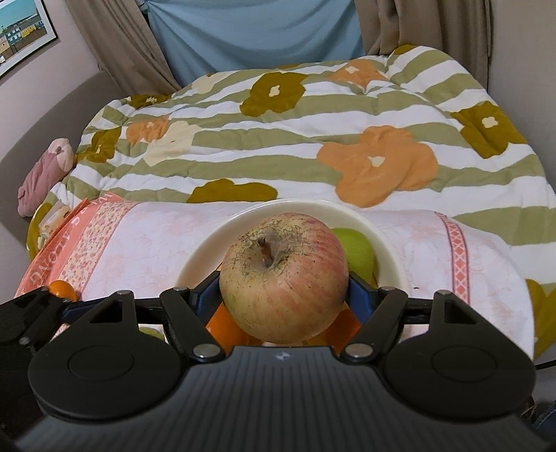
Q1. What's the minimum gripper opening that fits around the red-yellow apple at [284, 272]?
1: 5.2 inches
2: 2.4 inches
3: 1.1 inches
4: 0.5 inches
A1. 2

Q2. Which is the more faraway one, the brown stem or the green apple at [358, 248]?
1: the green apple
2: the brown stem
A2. 1

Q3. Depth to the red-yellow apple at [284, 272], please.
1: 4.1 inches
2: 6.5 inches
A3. 1

